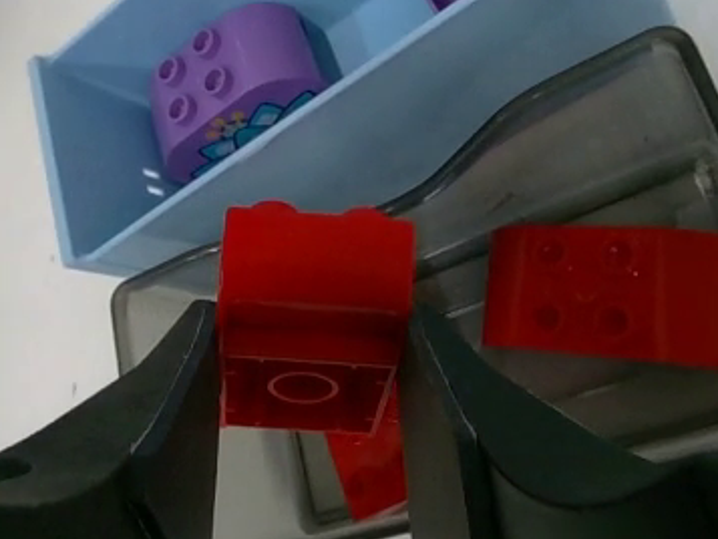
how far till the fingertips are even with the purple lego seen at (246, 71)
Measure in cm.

10.9

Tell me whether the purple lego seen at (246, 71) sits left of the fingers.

Yep

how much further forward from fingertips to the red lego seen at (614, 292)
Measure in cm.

2.6

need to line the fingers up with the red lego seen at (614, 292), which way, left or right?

right

